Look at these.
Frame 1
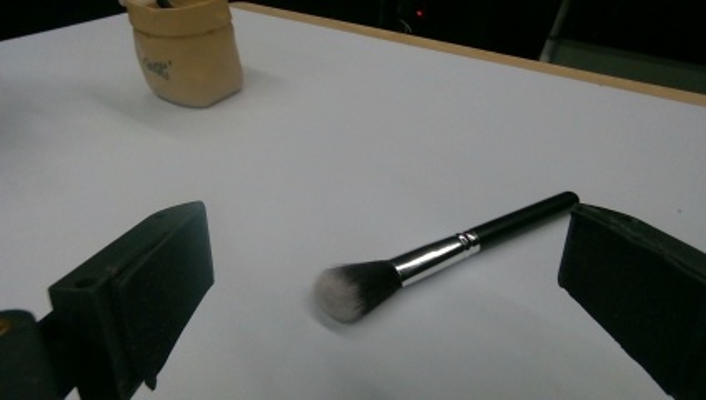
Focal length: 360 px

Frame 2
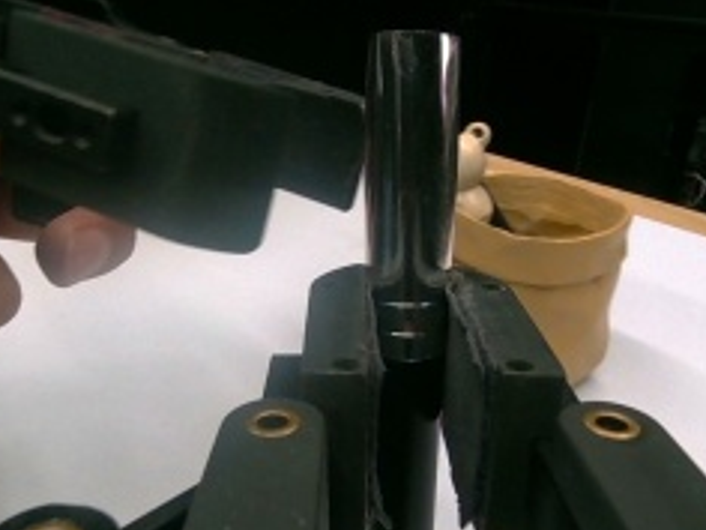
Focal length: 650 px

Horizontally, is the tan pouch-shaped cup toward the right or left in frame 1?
left
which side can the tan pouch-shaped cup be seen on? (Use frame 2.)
right
